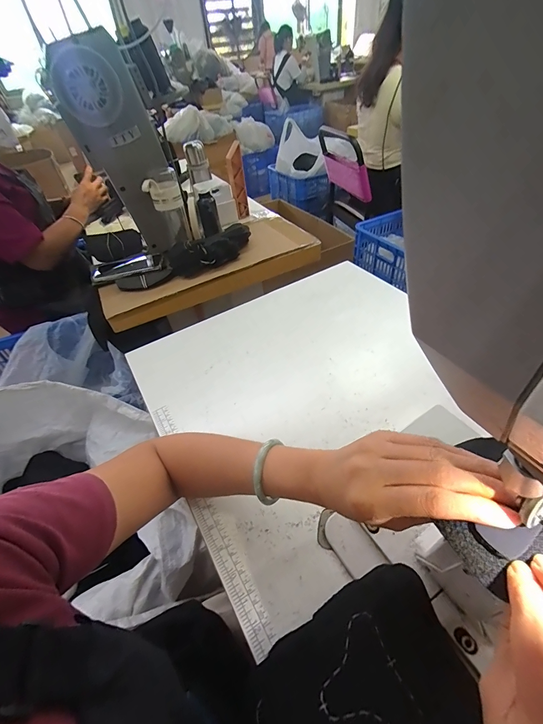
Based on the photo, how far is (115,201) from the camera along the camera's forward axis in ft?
3.278

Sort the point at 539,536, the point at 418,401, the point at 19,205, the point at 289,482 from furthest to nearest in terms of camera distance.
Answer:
1. the point at 19,205
2. the point at 418,401
3. the point at 289,482
4. the point at 539,536

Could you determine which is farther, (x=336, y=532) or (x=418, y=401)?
(x=418, y=401)

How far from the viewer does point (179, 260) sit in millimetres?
716

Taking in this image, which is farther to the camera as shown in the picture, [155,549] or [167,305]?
[167,305]

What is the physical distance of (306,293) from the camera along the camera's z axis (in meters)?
0.672

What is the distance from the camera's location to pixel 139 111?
58.2 centimetres

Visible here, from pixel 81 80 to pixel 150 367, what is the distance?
1.613 feet

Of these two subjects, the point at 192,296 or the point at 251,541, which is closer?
the point at 251,541

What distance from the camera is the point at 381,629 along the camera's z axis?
25.7 cm

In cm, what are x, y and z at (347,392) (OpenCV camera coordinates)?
(11.7, 4.7, 49.2)

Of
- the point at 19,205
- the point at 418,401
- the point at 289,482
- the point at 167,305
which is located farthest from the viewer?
the point at 19,205

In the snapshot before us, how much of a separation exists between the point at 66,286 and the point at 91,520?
0.923 m

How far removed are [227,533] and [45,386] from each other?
1.671 ft

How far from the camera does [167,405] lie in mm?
500

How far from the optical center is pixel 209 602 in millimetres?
489

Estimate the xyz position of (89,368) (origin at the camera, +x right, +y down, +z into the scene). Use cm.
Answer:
(-58.1, 2.0, 102.5)

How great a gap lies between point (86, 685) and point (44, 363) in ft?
3.116

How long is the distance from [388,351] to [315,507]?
0.294 metres

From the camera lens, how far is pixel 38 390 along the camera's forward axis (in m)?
0.634

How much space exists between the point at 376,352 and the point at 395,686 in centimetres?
41.0

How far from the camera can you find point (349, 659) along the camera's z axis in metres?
0.247

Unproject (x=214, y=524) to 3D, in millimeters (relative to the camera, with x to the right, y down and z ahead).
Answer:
(-66, 189, 374)
